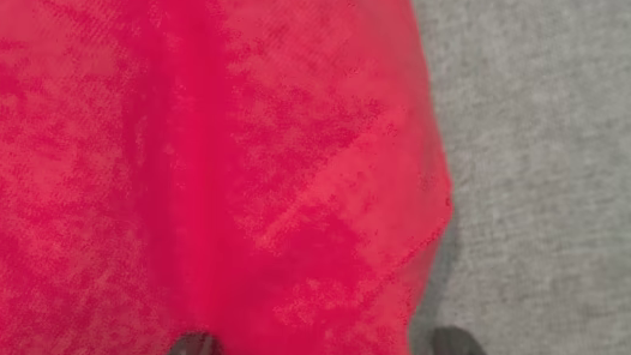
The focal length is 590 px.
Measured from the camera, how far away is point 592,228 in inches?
3.71

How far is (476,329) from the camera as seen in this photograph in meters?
0.092

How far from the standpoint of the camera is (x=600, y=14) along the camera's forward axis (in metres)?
0.115

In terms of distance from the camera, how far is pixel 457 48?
0.397 ft

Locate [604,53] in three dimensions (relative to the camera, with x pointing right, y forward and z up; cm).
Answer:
(5.3, 11.0, 2.3)

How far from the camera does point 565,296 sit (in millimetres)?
90

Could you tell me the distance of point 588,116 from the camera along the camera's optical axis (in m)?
0.105

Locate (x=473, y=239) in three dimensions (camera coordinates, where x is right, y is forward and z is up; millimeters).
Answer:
(27, 99, -11)

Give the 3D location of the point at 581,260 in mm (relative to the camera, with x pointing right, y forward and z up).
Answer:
(43, 92, -13)

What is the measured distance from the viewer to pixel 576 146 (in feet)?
0.336

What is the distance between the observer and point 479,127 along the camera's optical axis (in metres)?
0.110

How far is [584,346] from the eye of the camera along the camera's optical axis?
86 millimetres
